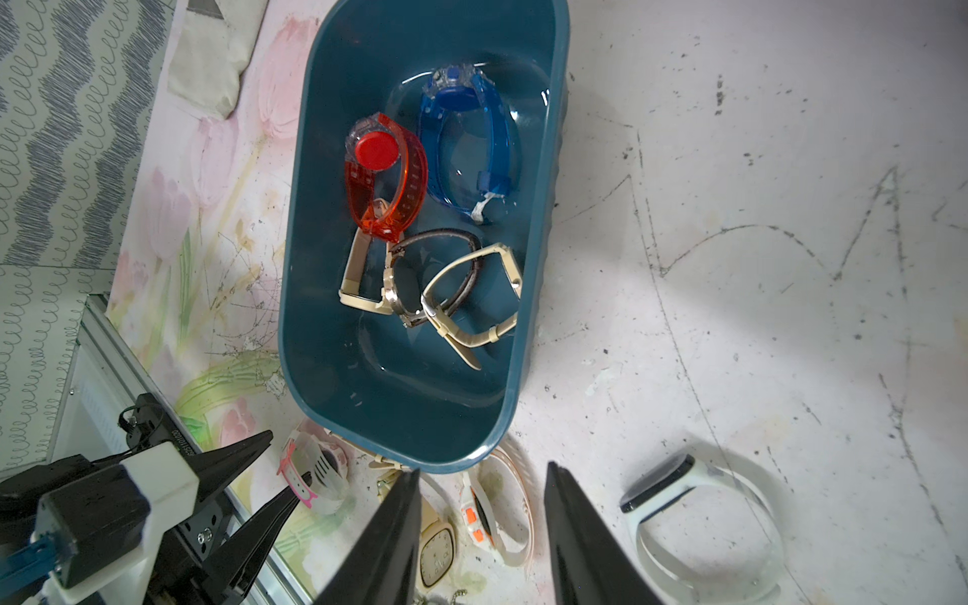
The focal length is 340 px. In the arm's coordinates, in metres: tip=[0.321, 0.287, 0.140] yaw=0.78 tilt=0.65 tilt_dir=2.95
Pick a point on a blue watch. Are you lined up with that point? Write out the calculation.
Blue watch: at (459, 91)
Spot straight below the gripper: (561, 398)
Offset right in the picture ≈ -0.052 m
Offset up in the picture ≈ 0.172 m
Picture right, in the arm's axes = (cos(yaw), sin(yaw)) = (cos(0.78), sin(0.78)) = (0.711, 0.703)
Picture up, in the arm's axes = (-sin(yaw), cos(yaw)) = (-0.703, 0.711)
Move = offset right × picture right + offset up × picture up = -0.052 × (0.711, 0.703) + 0.172 × (-0.703, 0.711) = (-0.158, 0.086) m
New position = tip + move = (0.321, 0.287) + (-0.158, 0.086) = (0.163, 0.373) m
Length of the move = √((-0.158)² + 0.086²) = 0.180 m
Lined up (within 0.02 m)? 0.180 ≥ 0.02, so no
